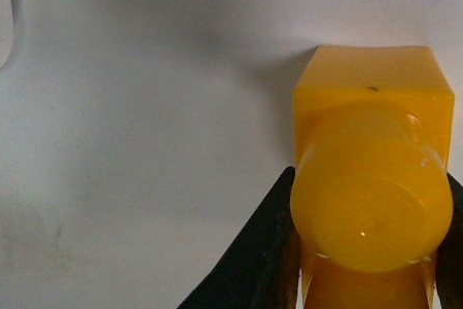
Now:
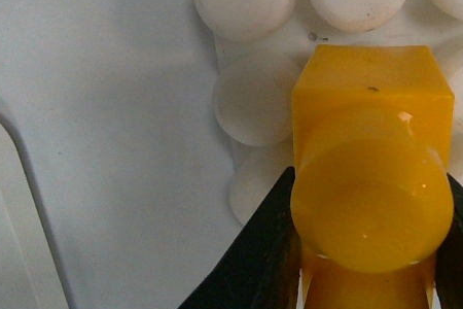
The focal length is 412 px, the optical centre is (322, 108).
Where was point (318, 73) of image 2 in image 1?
moved
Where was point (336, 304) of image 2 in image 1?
moved
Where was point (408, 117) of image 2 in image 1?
moved
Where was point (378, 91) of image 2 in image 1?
moved
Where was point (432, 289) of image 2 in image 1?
on the gripper
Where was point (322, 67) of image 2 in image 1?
moved
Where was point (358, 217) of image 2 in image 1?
moved
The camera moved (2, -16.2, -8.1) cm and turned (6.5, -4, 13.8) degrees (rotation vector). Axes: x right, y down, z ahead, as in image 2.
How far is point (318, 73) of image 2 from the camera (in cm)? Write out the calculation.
In image 1: it moved, so can't triangulate
Depth by eye ≈ 8.8 cm
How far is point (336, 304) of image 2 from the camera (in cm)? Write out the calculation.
In image 1: it moved, so can't triangulate
Depth by eye ≈ 7.2 cm
